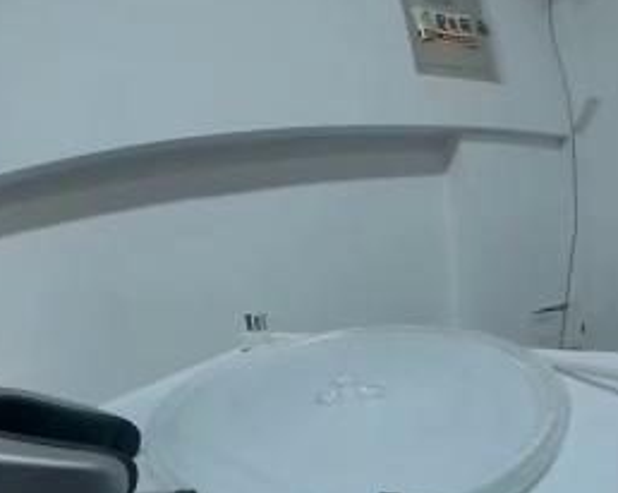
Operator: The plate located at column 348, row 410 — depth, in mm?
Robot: Around 202 mm.
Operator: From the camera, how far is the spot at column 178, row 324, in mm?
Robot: Maybe 1149 mm.
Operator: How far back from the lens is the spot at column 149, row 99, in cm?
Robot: 102.1 cm.
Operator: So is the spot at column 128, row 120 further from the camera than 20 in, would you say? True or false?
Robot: True.
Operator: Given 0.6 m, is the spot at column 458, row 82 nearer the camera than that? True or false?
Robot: False.
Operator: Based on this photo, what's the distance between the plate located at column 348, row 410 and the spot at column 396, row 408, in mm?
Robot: I get 29 mm.
